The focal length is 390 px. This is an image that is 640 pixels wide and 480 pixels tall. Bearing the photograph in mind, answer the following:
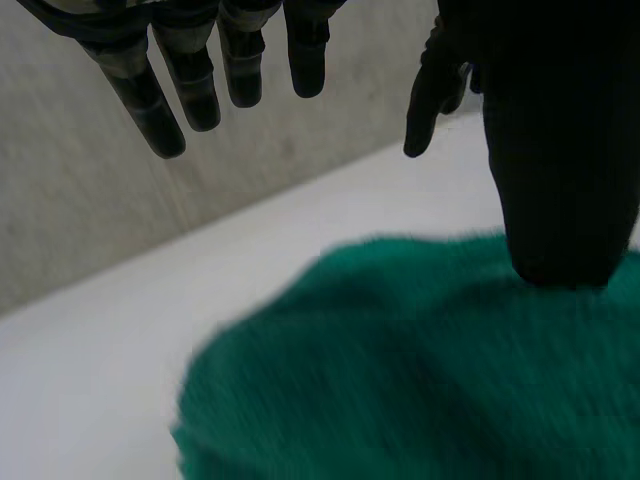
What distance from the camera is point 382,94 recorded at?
2.494 ft

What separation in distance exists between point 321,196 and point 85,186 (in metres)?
0.337

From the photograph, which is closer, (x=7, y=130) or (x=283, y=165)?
(x=7, y=130)

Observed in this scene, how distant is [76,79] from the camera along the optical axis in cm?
52.2

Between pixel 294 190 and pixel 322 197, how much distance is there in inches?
4.06

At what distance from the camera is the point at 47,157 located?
0.523 meters

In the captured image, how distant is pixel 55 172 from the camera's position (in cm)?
53.0

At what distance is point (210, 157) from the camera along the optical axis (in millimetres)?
625

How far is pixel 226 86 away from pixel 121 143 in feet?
0.591

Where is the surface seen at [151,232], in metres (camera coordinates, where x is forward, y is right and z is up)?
(0.602, -0.261, 0.017)

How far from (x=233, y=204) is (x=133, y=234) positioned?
16.1cm

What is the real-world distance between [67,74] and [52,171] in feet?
0.428

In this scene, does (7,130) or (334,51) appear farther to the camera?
(334,51)

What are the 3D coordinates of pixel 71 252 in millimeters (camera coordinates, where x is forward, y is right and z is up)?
(556, -356, -13)

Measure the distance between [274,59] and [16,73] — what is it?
355 millimetres

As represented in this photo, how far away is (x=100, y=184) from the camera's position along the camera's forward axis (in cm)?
55.8

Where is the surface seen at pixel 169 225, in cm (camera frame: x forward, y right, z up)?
(61.4, -23.7, 2.8)

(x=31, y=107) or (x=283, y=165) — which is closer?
(x=31, y=107)

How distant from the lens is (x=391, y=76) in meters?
0.763

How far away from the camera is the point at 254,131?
25.66 inches

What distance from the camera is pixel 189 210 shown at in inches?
24.59
